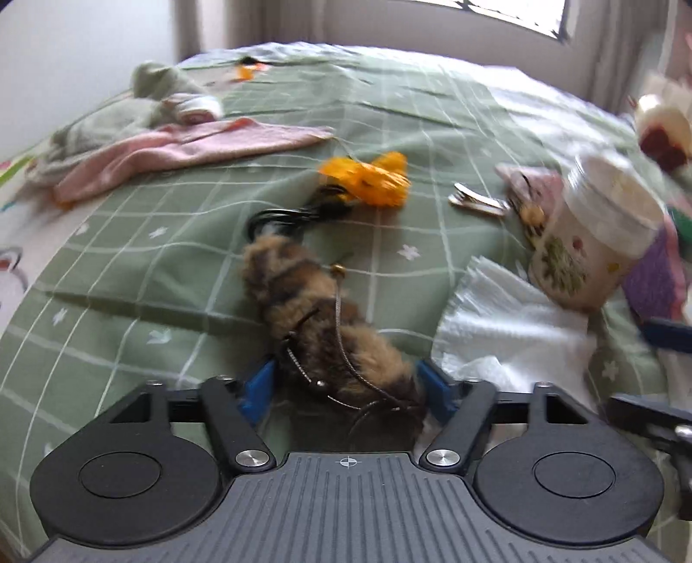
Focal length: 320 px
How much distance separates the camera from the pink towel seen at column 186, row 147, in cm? about 31.2 cm
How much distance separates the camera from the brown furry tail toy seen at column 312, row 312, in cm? about 14.3 cm
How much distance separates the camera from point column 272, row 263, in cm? about 16.9 cm
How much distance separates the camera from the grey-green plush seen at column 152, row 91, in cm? about 42.8 cm
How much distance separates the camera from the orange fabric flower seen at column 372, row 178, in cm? about 23.6 cm
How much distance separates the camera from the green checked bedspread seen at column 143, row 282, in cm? about 18.4 cm
